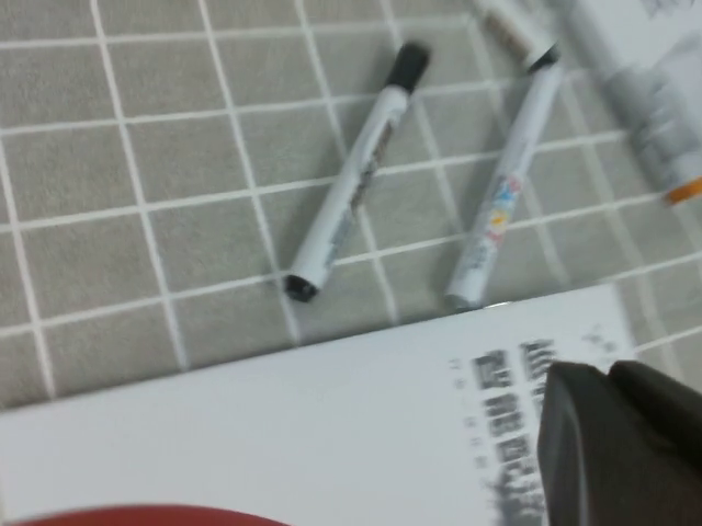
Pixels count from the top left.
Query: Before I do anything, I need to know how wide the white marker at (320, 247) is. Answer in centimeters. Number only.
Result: 1.4
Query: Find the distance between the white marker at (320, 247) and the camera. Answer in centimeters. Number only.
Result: 28.2
